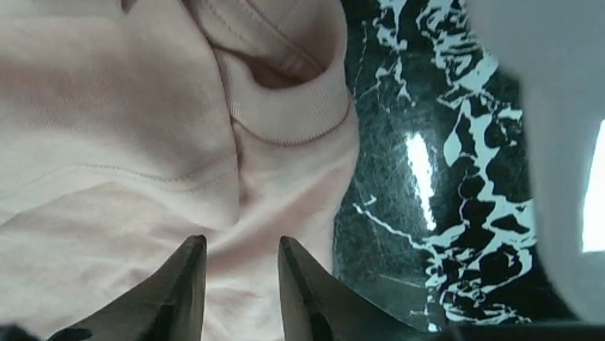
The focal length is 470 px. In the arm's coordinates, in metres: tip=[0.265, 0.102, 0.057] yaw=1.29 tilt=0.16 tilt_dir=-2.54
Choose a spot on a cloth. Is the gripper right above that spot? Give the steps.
Cloth: at (102, 80)
Where the gripper would land: (250, 188)
Error right in the image ≈ -0.049 m
Error up in the image ≈ 0.039 m
Image right, in the arm's axes = (cos(yaw), sin(yaw)) = (cos(1.29), sin(1.29)) = (0.277, 0.961)
Image up, in the arm's axes = (-sin(yaw), cos(yaw)) = (-0.961, 0.277)
Move = error right × image right + error up × image up = -0.049 × (0.277, 0.961) + 0.039 × (-0.961, 0.277) = (-0.051, -0.036) m
Goal = tip + move = (0.265, 0.102) + (-0.051, -0.036) = (0.214, 0.066) m
Length of the move = √((-0.051)² + (-0.036)²) = 0.062 m
Lined up (within 0.02 m)? 0.062 ≥ 0.02, so no
